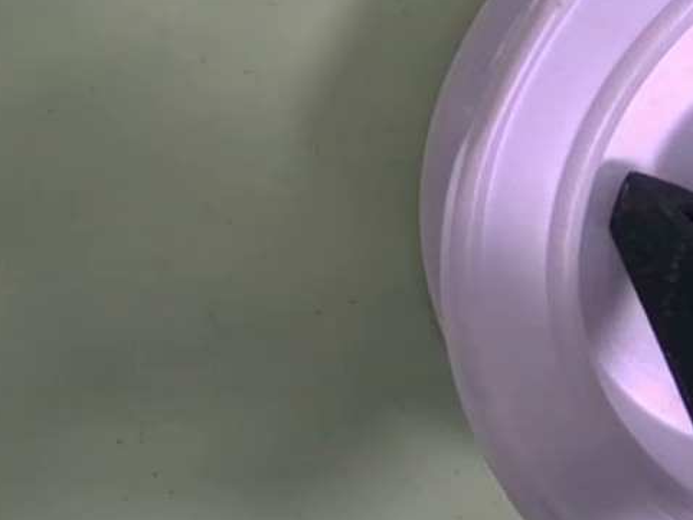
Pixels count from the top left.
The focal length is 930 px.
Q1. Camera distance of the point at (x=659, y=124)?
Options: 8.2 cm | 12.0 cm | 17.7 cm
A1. 12.0 cm

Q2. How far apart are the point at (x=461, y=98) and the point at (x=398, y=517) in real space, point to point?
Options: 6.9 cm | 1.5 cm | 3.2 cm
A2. 6.9 cm

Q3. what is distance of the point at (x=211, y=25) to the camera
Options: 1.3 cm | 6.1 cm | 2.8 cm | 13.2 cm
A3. 13.2 cm

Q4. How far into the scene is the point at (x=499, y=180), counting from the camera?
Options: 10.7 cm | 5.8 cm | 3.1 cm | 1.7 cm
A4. 10.7 cm

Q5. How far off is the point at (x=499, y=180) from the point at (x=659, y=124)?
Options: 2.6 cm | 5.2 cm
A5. 2.6 cm

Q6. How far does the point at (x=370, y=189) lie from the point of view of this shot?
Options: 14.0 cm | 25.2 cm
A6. 14.0 cm

